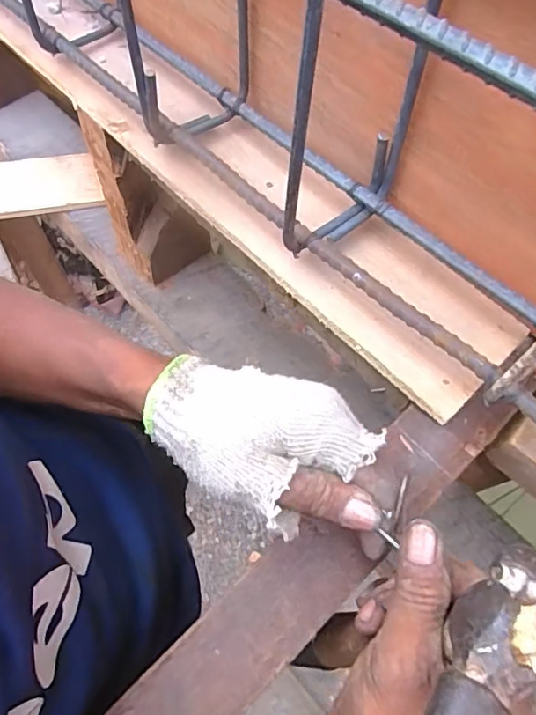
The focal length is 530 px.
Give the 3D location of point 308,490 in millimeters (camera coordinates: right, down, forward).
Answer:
(19, 64, 275)

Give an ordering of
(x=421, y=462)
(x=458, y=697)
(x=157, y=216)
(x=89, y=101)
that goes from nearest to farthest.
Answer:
(x=458, y=697) < (x=421, y=462) < (x=89, y=101) < (x=157, y=216)

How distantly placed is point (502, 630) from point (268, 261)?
0.253 meters

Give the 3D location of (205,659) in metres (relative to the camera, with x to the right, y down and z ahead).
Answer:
(-0.035, 0.158, 0.302)

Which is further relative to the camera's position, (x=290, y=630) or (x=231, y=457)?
(x=290, y=630)

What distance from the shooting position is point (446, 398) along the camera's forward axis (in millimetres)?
353

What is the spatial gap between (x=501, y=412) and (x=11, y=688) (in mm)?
313

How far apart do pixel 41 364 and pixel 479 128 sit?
1.004ft

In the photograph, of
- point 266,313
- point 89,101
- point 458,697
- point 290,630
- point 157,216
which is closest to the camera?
point 458,697

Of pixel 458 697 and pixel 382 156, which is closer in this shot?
pixel 458 697

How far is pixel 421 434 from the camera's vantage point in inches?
14.10

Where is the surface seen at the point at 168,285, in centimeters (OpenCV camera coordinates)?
(-12.7, -9.4, 65.3)

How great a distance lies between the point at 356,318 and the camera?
0.370m

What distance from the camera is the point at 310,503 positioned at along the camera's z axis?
27.7cm

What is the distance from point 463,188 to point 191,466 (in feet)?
0.803

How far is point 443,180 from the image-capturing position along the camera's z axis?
35.1cm

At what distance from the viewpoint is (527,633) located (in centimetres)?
22.4

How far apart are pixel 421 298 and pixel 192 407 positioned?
0.192 metres

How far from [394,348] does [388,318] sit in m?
0.022

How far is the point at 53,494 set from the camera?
310 millimetres

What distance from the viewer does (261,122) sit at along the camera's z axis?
0.397m

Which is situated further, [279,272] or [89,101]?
[89,101]

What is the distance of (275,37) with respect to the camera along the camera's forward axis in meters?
0.371
